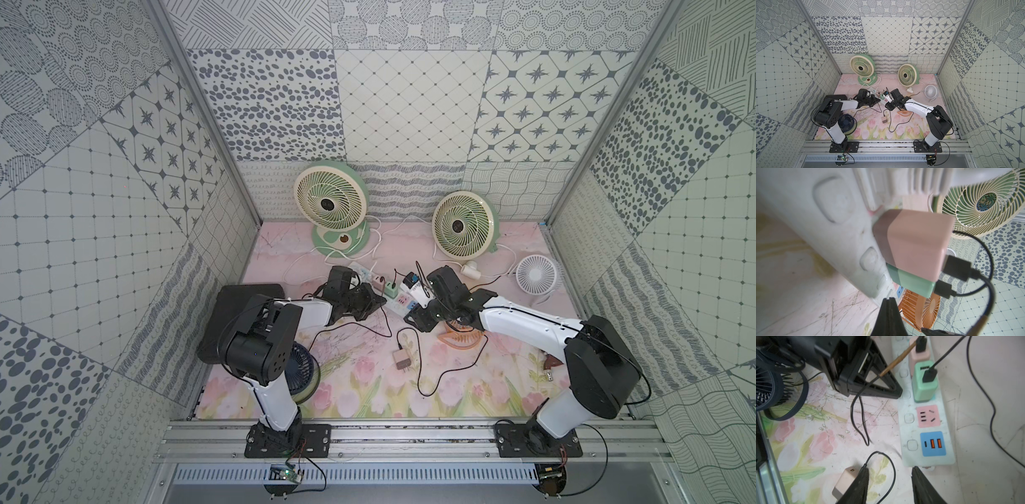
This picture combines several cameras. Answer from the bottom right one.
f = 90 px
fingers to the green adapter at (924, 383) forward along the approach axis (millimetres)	67
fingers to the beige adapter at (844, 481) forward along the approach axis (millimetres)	41
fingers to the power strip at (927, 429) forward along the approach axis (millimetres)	68
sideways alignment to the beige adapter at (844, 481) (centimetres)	8 to the left
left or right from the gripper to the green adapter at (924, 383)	right
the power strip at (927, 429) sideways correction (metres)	0.06 to the right
